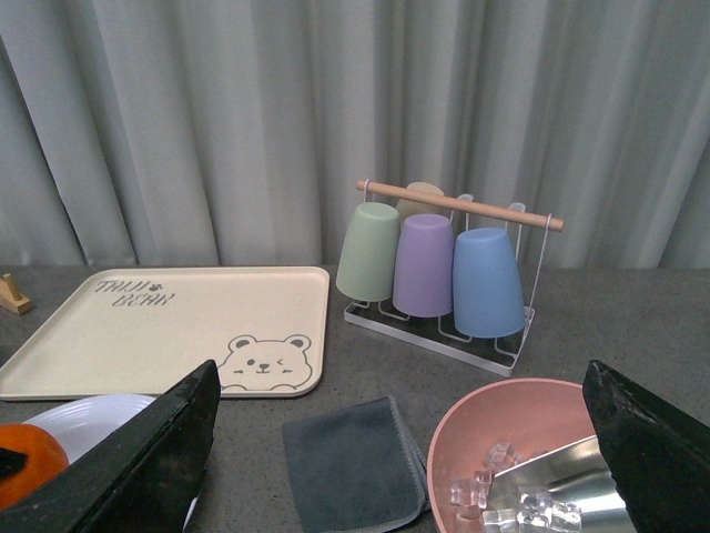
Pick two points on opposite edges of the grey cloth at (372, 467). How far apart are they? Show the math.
True size: about 12.4 cm
Edges: (292, 488), (421, 455)
Apparent size = sqrt((421 - 292)^2 + (488 - 455)^2) = 133 px
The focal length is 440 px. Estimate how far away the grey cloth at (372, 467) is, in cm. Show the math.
Depth = focal length * true size / apparent size = 440 * 12.4 / 133 = 41.0 cm
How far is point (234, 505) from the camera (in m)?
0.388
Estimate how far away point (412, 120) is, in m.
0.682
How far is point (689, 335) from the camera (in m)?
0.587
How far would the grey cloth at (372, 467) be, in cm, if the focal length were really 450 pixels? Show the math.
Depth = focal length * true size / apparent size = 450 * 12.4 / 133 = 42.0 cm
